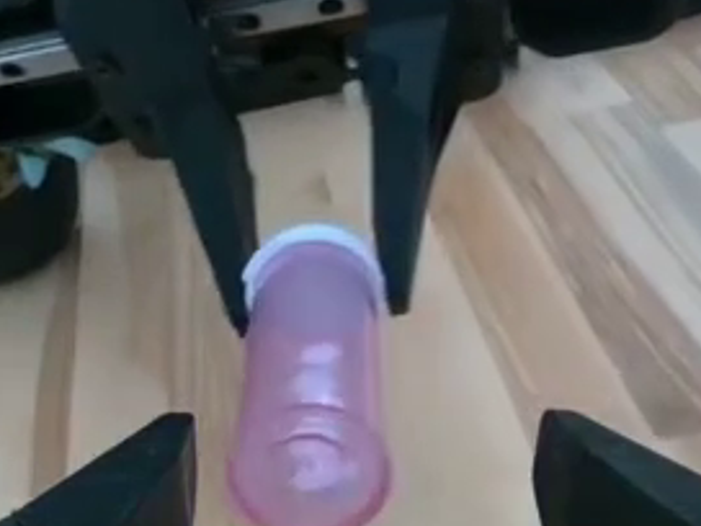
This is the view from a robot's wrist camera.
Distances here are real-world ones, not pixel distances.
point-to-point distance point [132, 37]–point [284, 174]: 11 in.
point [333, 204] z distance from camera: 17 in.
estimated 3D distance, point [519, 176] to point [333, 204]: 4 in.
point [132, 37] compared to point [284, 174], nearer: Point [132, 37].
